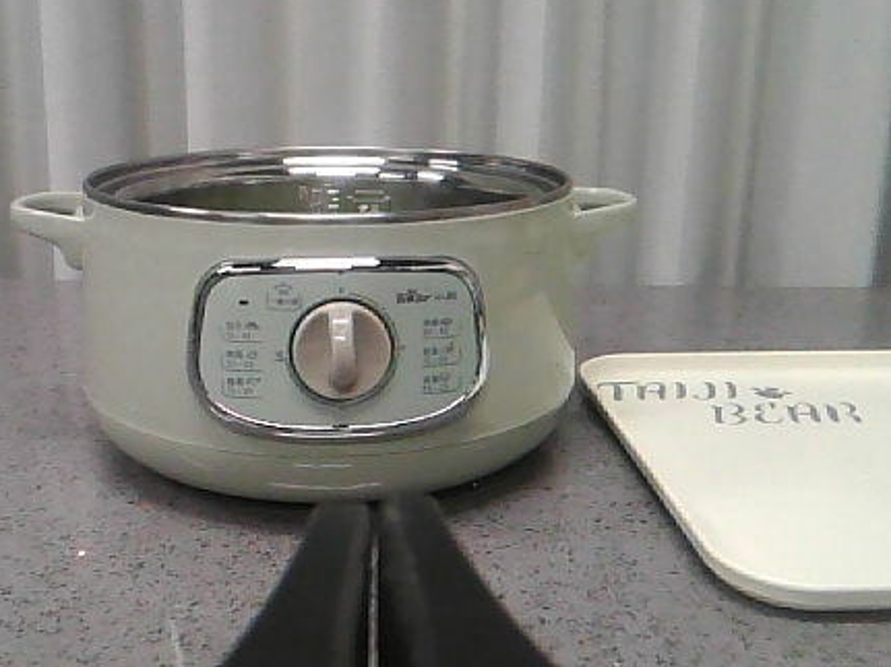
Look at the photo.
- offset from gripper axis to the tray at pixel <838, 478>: Right: 8.7 in / down: 6.8 in.
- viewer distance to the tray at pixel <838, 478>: 18.6 in.
